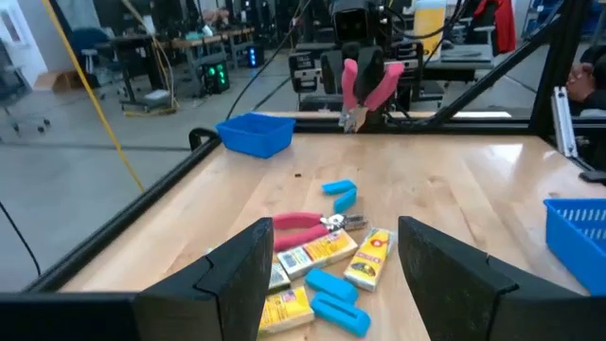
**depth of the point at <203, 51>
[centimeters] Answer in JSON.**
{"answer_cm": 472.5}

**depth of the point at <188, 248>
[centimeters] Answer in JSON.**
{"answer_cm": 40.1}

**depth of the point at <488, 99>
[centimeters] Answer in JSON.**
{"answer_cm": 333.8}

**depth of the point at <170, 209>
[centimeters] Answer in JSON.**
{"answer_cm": 48.9}

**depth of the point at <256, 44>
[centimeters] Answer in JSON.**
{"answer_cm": 524.3}

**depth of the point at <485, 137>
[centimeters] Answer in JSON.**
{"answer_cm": 66.0}

